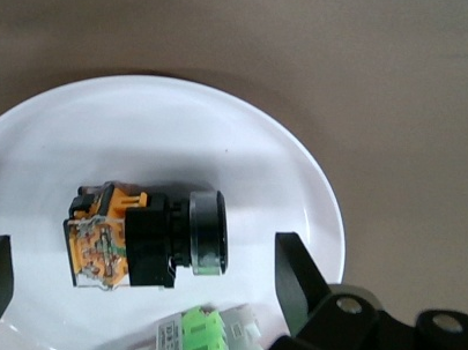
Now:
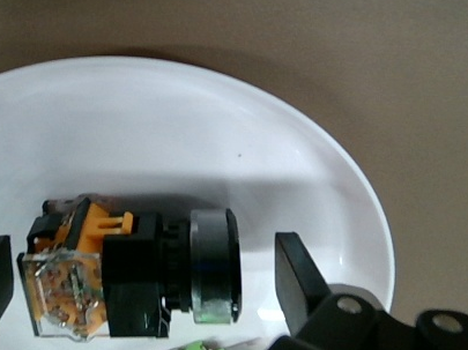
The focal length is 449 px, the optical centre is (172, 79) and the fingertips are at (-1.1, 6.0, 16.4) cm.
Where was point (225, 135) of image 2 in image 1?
[216, 135]
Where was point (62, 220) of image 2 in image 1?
[94, 199]
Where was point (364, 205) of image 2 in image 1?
[321, 189]
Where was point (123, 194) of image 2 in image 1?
[138, 181]
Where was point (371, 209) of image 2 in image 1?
[326, 193]
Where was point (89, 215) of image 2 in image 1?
[114, 195]
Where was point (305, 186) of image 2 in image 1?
[275, 174]
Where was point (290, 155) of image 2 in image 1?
[264, 150]
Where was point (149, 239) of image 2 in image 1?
[160, 210]
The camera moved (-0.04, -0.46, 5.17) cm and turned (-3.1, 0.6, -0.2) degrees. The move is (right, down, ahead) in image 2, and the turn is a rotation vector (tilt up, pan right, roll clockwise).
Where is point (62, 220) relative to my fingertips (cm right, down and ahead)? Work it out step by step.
Match in image 1: (94, 199)
Lens distortion: small
Corrected for the turn = (94, 199) rotated by (3.1, -0.6, 0.2) degrees = (90, 173)
Parallax in y = 173 − 220 = -47 px
Pixels from centre = 173 − 79 = 94 px
Depth = (focal length × move down − pixels from centre × move ahead) ÷ parallax = (449 × (-0.46) − 94 × 5.17) ÷ (-47) = (-206.54 − 485.98) ÷ (-47) = -692.52 ÷ (-47) = 14.7 cm
Right of the camera = (x − centre x) × depth ÷ focal length = (62 − 172) × 14.7 ÷ 449 = -3.6 cm
Down from the camera = (y − centre y) × depth ÷ focal length = (220 − 79) × 14.7 ÷ 449 = 4.6 cm
From the fingertips = (right, down, depth) − fingertips = (-3.6, 4.6, 14.7) − (-1.1, 6.0, 16.4) = (-2.5, -1.4, -1.7) cm
Is that point where the fingertips would close? maybe
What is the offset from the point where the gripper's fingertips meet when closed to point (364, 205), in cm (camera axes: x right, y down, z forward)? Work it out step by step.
Match in image 1: (321, 189)
Lens distortion: small
Corrected for the turn = (321, 189) rotated by (3.1, -0.6, 0.2) degrees = (314, 164)
Parallax in x = 314 − 364 = -50 px
Pixels from centre = 314 − 172 = 142 px
Depth = (focal length × move right − pixels from centre × move ahead) ÷ parallax = (449 × (-0.04) − 142 × 5.17) ÷ (-50) = (-17.96 − 734.14) ÷ (-50) = -752.1 ÷ (-50) = 15.0 cm
Right of the camera = (x − centre x) × depth ÷ focal length = (364 − 172) × 15.0 ÷ 449 = 6.4 cm
Down from the camera = (y − centre y) × depth ÷ focal length = (205 − 79) × 15.0 ÷ 449 = 4.2 cm
From the fingertips = (right, down, depth) − fingertips = (6.4, 4.2, 15.0) − (-1.1, 6.0, 16.4) = (7.5, -1.8, -1.4) cm
Is that point where the fingertips would close? no
